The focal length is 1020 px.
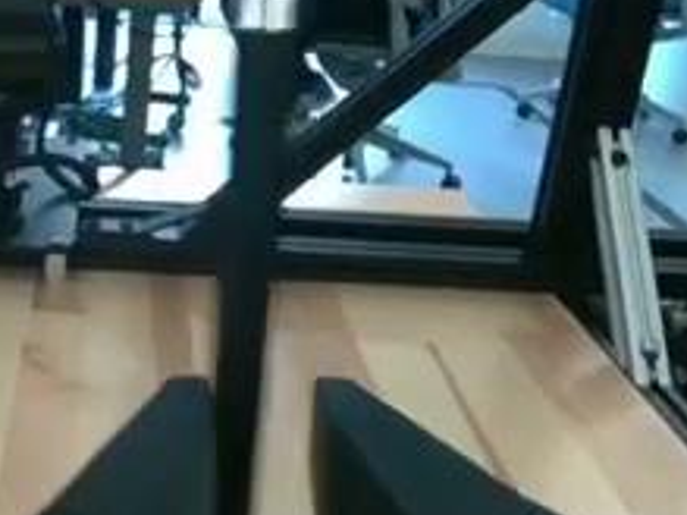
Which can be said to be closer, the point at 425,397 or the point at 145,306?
the point at 425,397

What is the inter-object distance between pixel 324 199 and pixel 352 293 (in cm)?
11.0

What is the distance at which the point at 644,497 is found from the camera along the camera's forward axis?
0.473 m

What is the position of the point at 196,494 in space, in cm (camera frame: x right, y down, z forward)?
(-1.2, 1.8, 7.8)

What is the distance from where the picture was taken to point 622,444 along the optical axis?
0.510m

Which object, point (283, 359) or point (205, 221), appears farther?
point (205, 221)

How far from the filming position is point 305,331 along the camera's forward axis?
1.869 ft

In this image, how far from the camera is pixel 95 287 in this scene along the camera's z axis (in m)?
0.580

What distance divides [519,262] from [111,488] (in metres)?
0.596

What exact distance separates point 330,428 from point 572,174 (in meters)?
0.560

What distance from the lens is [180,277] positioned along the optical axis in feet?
1.987

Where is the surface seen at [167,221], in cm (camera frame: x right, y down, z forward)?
(-11.0, -2.2, 62.1)

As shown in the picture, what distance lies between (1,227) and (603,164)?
35.4 centimetres

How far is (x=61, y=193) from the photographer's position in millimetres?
622

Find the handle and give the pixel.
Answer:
(224, 463)

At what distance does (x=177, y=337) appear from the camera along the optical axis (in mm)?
539

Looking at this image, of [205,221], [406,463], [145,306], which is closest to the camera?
[406,463]

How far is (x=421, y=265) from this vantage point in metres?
0.645
